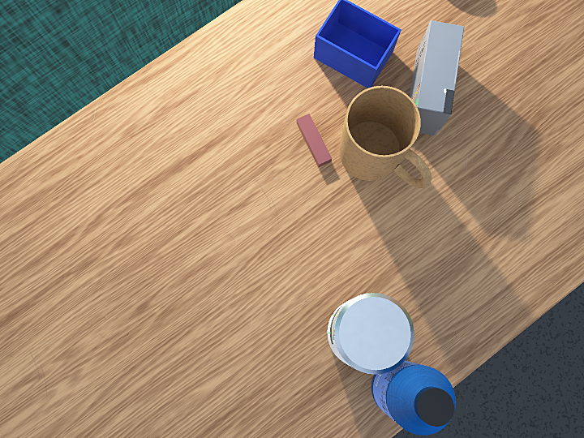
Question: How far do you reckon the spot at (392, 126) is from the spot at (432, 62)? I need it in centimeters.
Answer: 8.3 cm

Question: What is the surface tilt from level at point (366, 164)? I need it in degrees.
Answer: 89°

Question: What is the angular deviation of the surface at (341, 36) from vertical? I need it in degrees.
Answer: 90°

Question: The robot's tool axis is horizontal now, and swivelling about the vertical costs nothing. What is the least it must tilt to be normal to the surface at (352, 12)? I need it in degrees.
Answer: 0°

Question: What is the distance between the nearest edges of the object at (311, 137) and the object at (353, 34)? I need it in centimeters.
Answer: 6.8 cm

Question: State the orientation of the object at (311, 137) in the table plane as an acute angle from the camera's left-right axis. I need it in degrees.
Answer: 65°

